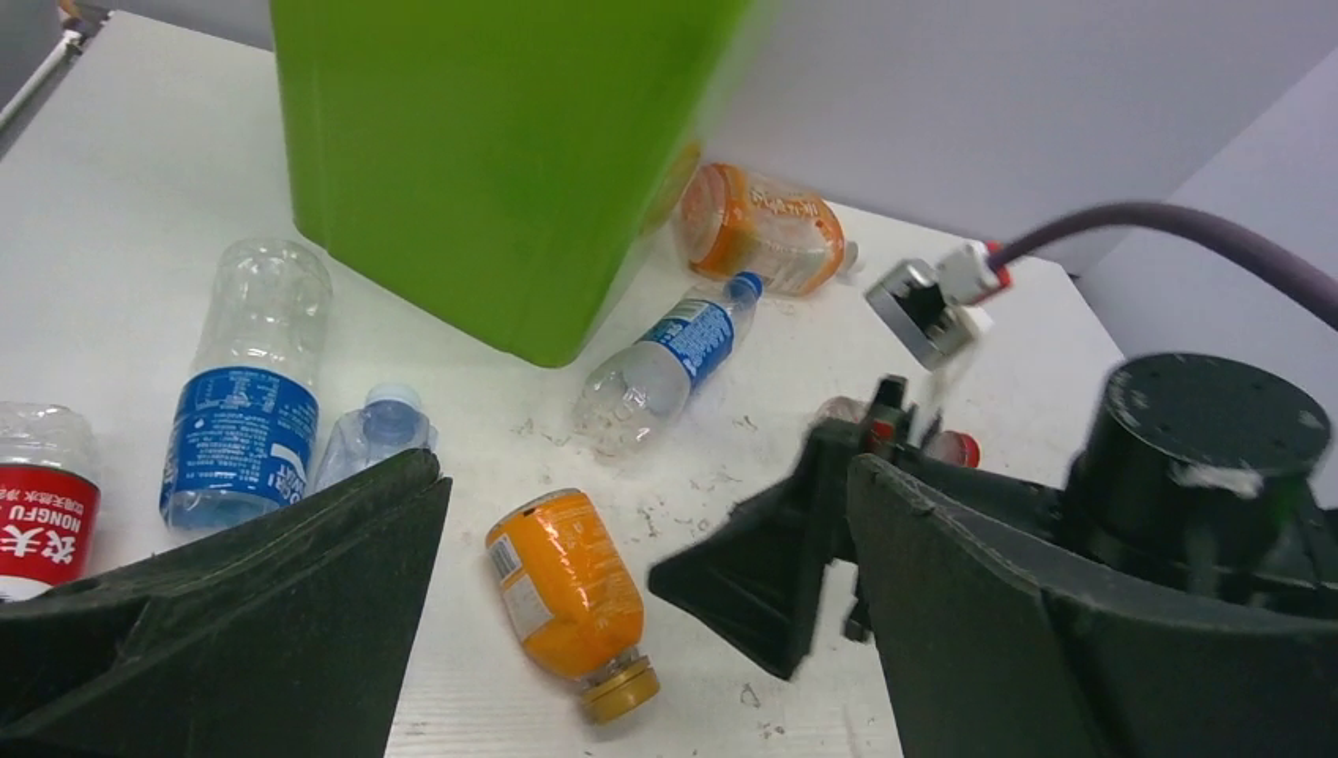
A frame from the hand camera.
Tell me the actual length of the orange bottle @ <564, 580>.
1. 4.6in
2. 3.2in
1.
